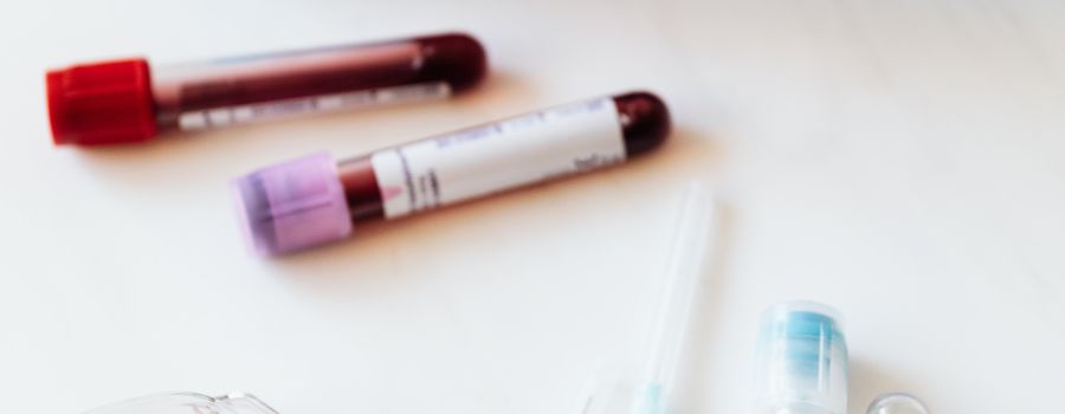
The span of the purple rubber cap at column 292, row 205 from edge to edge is 1.6 cm.
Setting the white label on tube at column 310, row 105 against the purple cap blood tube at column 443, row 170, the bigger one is the purple cap blood tube.
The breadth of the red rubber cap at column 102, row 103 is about 1.5 cm.
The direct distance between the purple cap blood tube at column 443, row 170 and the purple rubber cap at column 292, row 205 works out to 2.8 cm.
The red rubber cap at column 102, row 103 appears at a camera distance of 34.3 cm.
